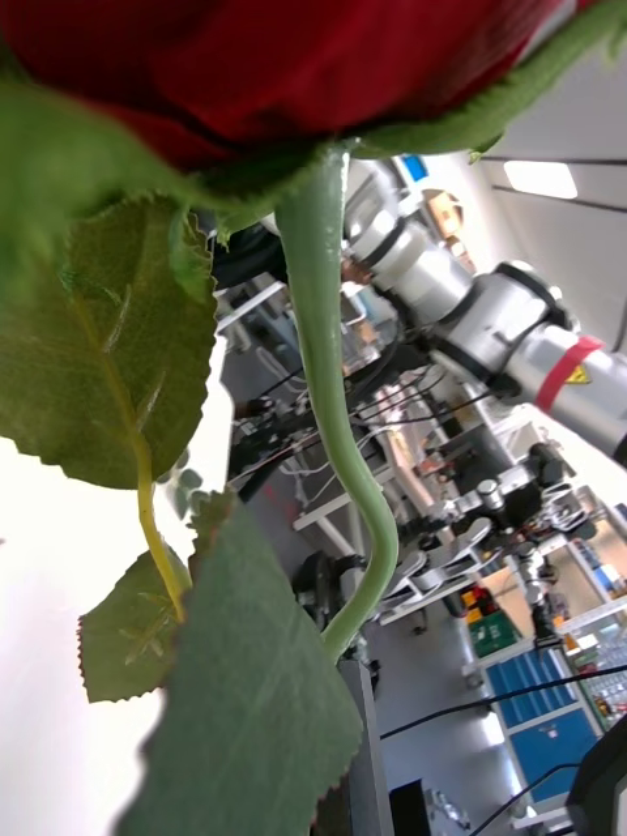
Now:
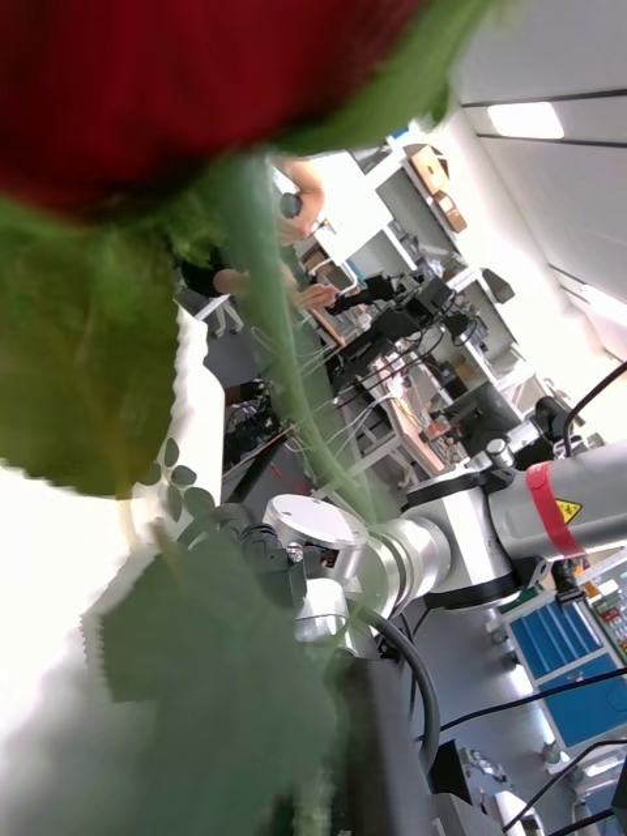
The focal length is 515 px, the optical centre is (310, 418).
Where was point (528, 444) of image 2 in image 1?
[518, 488]
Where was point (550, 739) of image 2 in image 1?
[517, 792]
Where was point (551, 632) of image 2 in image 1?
[527, 682]
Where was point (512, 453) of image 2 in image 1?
[502, 495]
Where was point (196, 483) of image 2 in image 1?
[202, 488]
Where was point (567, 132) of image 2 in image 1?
[580, 193]
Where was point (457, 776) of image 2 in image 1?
[421, 818]
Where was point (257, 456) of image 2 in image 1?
[257, 471]
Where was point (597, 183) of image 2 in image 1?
[604, 244]
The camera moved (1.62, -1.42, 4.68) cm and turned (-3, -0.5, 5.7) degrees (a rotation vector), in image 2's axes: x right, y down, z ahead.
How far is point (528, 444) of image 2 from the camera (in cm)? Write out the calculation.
In image 1: (518, 488)
Lens distortion: small
With the camera's turn undone = (518, 488) rotated by (3, 0.5, -5.7) degrees = (527, 440)
Shift in y = 440 - 444 = -4 px, too small to triangulate
Depth ≈ 214.2 cm
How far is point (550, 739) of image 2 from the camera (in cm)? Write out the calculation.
In image 1: (517, 792)
Lens distortion: too large to triangulate
Depth ≈ 371.2 cm
